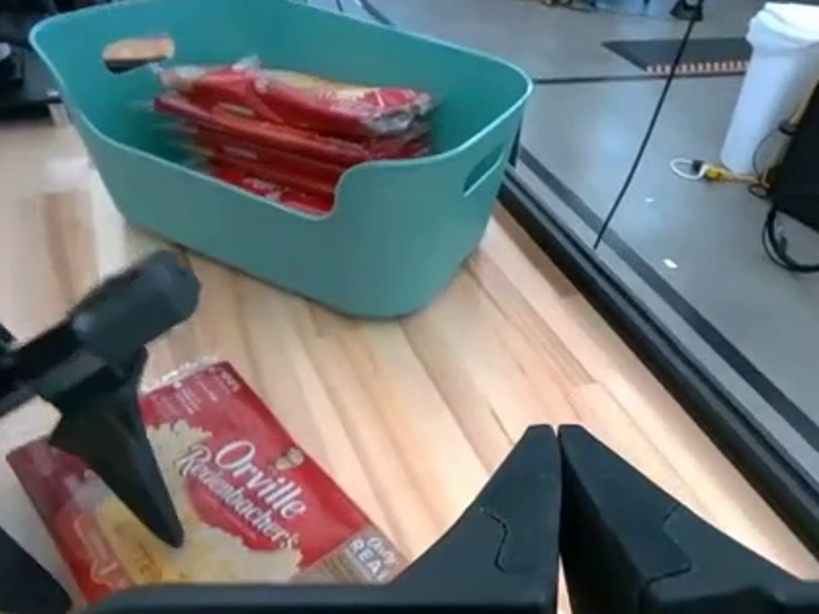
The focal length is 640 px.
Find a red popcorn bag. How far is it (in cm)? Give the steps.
Pixel: (286, 98)
Opposite edges: (159, 72), (414, 120)
Span in pixels = √((414 − 159)² + (120 − 72)²) = 259 px
True span ≈ 17.6 cm
Depth = focal length × true span ÷ span in pixels = 640 × 17.6 ÷ 259 = 43.5 cm
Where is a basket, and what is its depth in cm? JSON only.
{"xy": [370, 259], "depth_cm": 36.0}
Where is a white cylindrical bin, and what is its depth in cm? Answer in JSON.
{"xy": [794, 30], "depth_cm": 208.4}
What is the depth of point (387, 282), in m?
0.38
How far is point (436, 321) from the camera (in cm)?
40.9
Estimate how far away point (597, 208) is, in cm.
222.0
